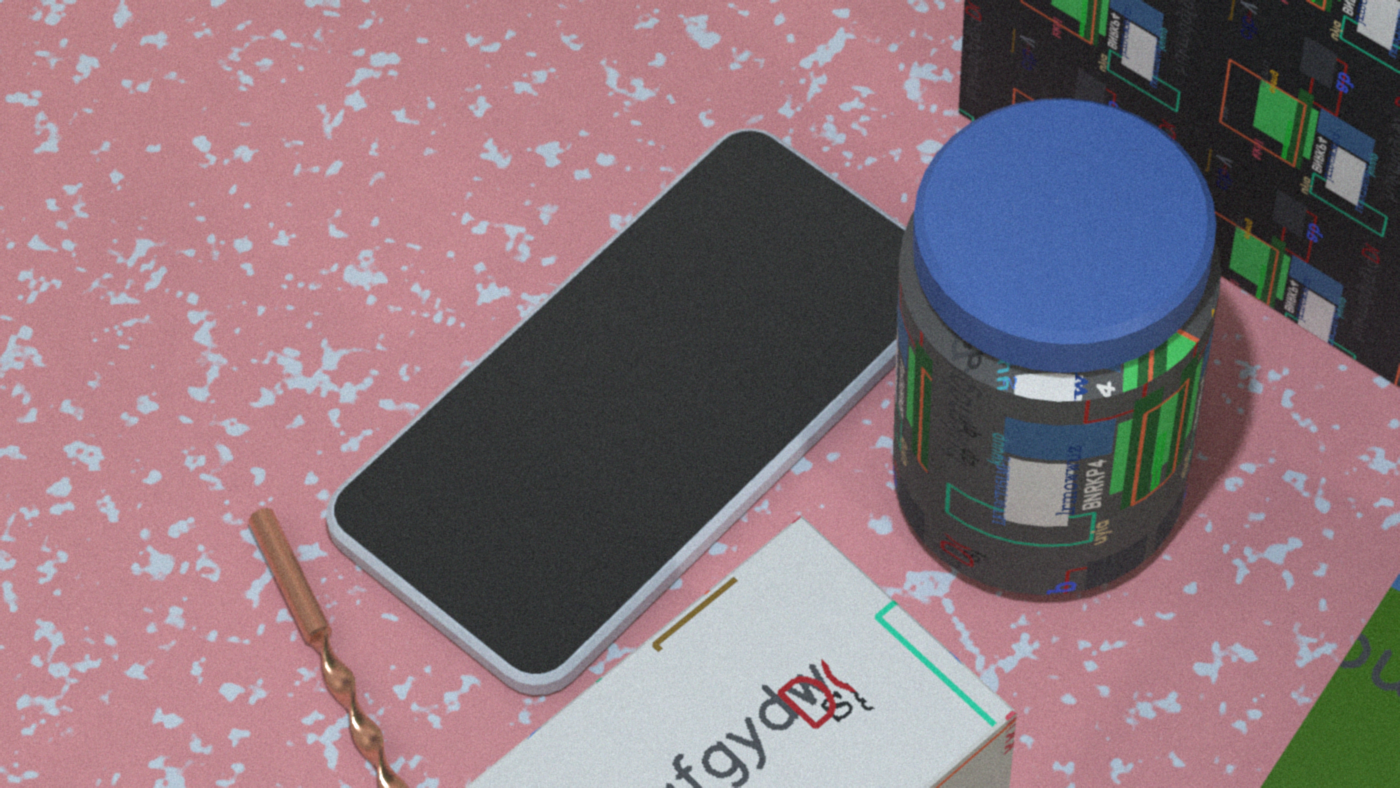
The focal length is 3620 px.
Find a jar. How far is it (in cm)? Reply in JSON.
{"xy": [1052, 344], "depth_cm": 76.2}
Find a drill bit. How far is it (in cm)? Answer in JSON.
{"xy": [320, 640], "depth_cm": 84.5}
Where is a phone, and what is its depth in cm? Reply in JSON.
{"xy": [632, 412], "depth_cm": 87.3}
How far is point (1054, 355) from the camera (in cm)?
76.5
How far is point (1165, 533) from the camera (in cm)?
85.0
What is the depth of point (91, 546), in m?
0.87
